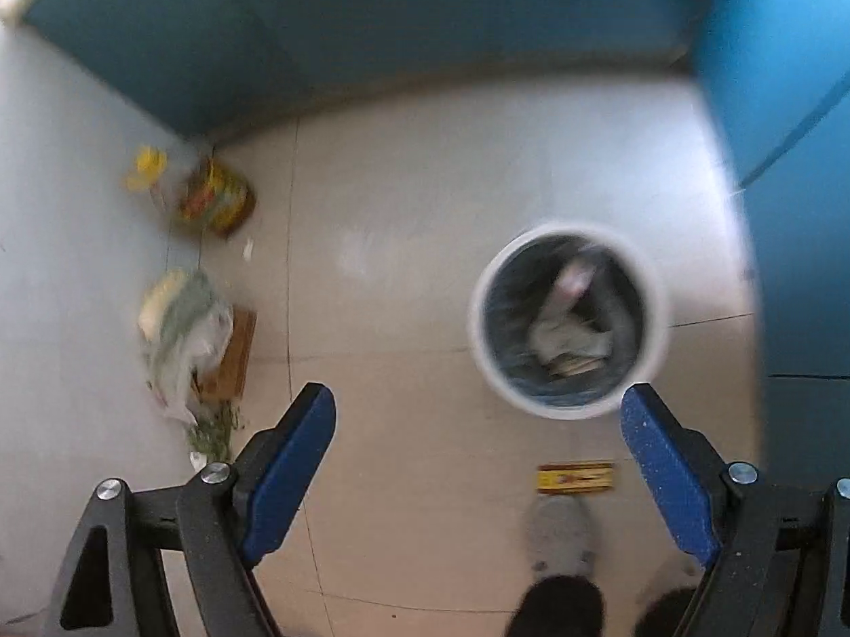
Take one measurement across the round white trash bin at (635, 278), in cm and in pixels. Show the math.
Real size ≈ 26.0 cm
Opposite edges: (498, 393), (639, 252)
Apparent size = √((639 − 498)² + (393 − 252)²) = 199 px
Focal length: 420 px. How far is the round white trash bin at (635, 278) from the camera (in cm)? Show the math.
Depth = focal length × real size / apparent size = 420 × 26.0 / 199 = 54.9 cm
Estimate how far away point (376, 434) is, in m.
0.78
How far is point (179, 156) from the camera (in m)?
0.78
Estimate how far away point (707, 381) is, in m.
0.72
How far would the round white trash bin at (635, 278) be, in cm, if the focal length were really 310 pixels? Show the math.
Depth = focal length × real size / apparent size = 310 × 26.0 / 199 = 40.5 cm
